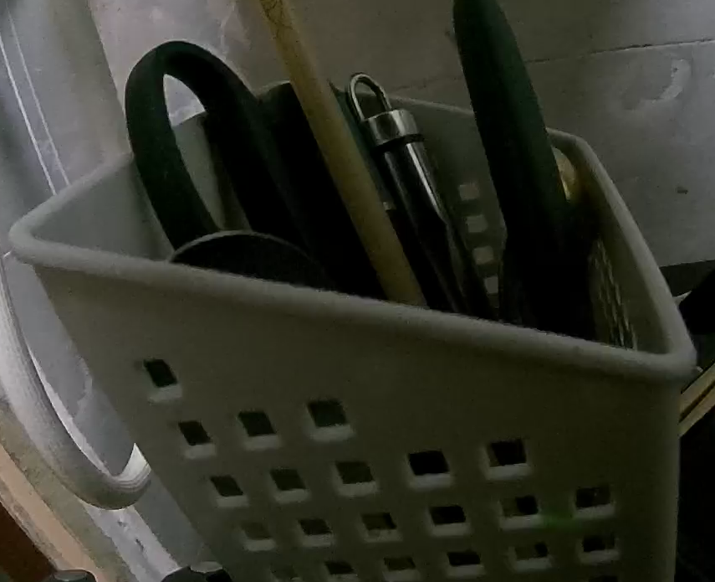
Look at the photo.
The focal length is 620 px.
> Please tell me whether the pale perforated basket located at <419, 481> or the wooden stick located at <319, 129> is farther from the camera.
The wooden stick lies farther out.
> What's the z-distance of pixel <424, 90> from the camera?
I'd say 35.8 centimeters.
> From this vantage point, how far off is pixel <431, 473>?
Roughly 7.4 centimeters.
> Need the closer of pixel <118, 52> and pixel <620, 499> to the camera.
Pixel <620, 499>, it seems.
